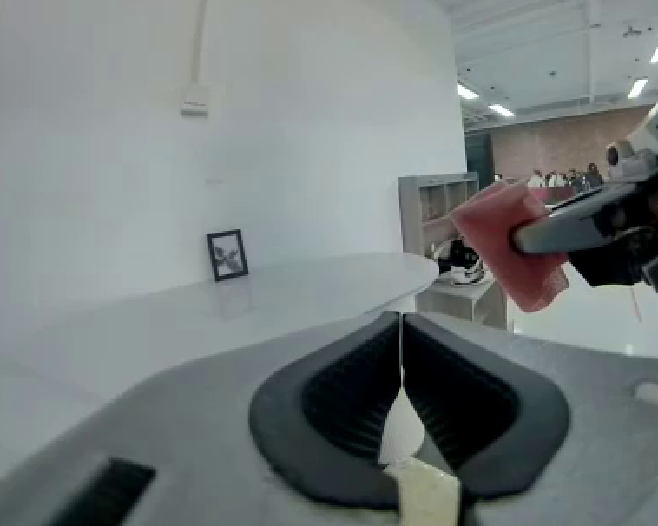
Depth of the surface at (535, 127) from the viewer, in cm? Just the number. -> 358.1
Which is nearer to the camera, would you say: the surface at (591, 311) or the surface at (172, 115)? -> surface at (172, 115)
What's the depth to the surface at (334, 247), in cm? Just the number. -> 119.0
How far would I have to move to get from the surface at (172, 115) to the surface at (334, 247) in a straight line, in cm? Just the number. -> 80.1
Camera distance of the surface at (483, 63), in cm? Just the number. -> 238.9
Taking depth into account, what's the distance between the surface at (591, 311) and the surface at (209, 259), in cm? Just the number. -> 277.4
